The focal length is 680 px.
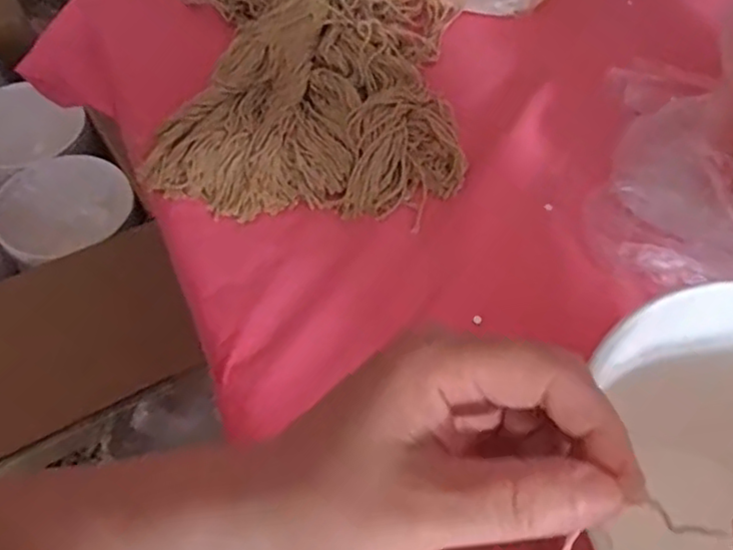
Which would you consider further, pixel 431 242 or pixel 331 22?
pixel 331 22

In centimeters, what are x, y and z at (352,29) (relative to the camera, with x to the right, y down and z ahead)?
(-1.0, -18.2, 50.4)

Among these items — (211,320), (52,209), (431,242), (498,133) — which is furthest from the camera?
(52,209)

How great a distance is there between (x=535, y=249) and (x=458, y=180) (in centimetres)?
7.3

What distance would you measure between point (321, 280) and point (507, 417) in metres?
0.218

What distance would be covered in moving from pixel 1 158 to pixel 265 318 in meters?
0.709

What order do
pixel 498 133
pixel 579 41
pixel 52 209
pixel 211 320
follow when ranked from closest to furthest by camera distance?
1. pixel 211 320
2. pixel 498 133
3. pixel 579 41
4. pixel 52 209

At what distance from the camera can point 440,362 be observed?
0.653 feet

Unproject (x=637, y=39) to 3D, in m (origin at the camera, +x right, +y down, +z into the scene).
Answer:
(0.228, -0.198, 0.564)

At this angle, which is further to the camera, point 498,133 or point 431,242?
point 498,133

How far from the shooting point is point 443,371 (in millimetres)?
198

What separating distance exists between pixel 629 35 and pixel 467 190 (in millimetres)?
231

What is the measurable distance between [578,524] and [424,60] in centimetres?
44.1

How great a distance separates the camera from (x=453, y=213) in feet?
1.517

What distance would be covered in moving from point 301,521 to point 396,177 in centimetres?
29.9

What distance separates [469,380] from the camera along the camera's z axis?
19.8 centimetres

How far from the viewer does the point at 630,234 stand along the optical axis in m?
0.440

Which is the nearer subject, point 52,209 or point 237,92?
point 237,92

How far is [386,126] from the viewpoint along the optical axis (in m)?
0.467

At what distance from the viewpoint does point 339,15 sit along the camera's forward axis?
526mm

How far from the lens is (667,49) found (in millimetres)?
551

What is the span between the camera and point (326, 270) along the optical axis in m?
0.433

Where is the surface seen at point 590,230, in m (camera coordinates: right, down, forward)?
(0.149, -0.029, 0.449)
